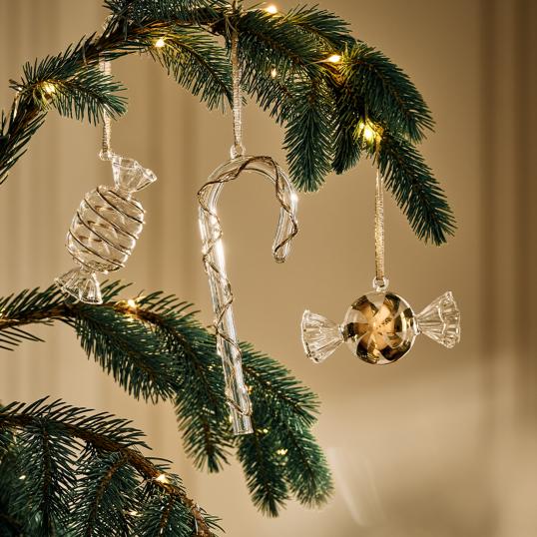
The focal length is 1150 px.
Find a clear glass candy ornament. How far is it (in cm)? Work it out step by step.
Location: (105, 230)
Endpoints: (75, 297), (137, 162)
Span in the image = √((137 - 75)² + (297 - 162)²) = 149 px
Physical span ≈ 6.8 cm
Distance = focal length × physical span / span in the image = 1150 × 6.8 / 149 = 52.5 cm
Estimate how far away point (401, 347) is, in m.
0.530
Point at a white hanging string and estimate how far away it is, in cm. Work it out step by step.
Location: (106, 118)
Endpoints: (103, 57), (106, 160)
Span in the image = √((106 - 103)² + (160 - 57)²) = 103 px
Physical span ≈ 4.9 cm
Distance = focal length × physical span / span in the image = 1150 × 4.9 / 103 = 54.7 cm
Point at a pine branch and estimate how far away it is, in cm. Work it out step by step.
Location: (72, 85)
Endpoints: (23, 73), (125, 100)
Span in the image = √((125 - 23)² + (100 - 73)²) = 106 px
Physical span ≈ 4.8 cm
Distance = focal length × physical span / span in the image = 1150 × 4.8 / 106 = 52.1 cm
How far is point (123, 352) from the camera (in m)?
0.579
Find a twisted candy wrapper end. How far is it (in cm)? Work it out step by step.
Location: (441, 320)
Endpoints: (439, 296), (444, 345)
Span in the image = √((444 - 439)² + (345 - 296)²) = 49 px
Physical span ≈ 2.3 cm
Distance = focal length × physical span / span in the image = 1150 × 2.3 / 49 = 54.0 cm
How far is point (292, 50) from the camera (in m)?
0.522
